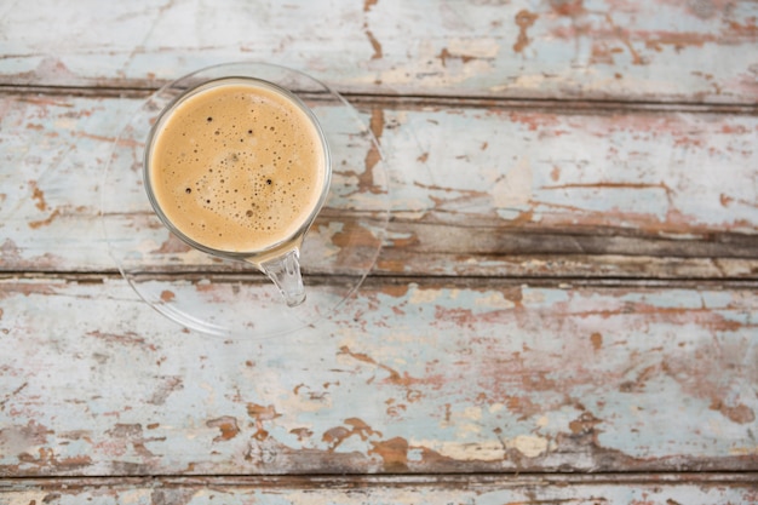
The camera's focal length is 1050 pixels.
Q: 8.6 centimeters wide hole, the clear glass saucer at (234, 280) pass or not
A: no
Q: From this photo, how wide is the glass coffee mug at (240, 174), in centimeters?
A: 8.6 centimeters
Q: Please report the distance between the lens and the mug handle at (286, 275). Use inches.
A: 19.6 inches
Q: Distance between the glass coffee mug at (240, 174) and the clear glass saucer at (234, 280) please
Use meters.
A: 0.059 meters
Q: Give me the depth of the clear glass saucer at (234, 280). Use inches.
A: 20.4 inches
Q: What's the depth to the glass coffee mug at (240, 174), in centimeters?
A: 48.7 centimeters
